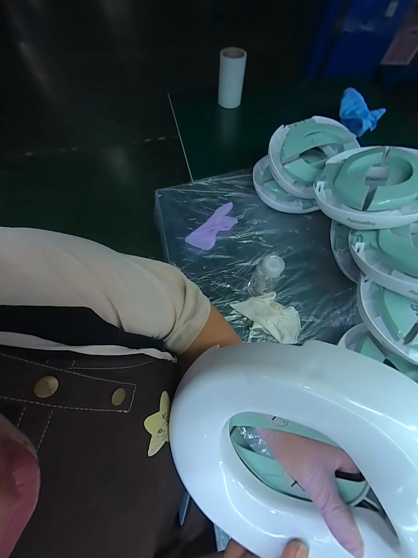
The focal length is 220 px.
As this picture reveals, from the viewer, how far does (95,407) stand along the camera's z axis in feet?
0.631

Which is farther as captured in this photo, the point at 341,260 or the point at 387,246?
the point at 341,260

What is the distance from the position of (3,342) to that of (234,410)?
21.8cm

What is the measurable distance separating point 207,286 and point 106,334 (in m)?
0.385

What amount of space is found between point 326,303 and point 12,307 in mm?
606

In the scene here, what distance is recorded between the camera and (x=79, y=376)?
7.27 inches

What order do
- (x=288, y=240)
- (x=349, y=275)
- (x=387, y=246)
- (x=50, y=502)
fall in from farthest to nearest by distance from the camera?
(x=288, y=240) → (x=349, y=275) → (x=387, y=246) → (x=50, y=502)

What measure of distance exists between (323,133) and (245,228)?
334 millimetres

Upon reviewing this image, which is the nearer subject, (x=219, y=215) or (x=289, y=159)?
(x=289, y=159)

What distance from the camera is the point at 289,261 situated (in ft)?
2.034

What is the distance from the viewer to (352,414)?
6.48 inches

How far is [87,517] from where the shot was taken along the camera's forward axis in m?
0.194

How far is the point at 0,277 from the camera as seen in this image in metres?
0.160

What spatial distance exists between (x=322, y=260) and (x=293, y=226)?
0.132 m

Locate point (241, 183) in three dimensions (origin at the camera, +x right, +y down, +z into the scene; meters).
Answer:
(0.110, -0.328, 0.746)

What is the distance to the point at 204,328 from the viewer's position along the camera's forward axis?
1.104 feet

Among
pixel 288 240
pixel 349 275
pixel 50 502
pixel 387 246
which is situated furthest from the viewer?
pixel 288 240

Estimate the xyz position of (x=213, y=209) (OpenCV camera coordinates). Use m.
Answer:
(0.015, -0.223, 0.692)

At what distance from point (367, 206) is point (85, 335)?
516 mm

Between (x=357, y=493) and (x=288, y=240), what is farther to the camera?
(x=288, y=240)

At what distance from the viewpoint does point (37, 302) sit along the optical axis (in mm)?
166

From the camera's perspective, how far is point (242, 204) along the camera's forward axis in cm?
70.7

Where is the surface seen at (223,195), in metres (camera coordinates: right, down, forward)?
(0.050, -0.276, 0.720)
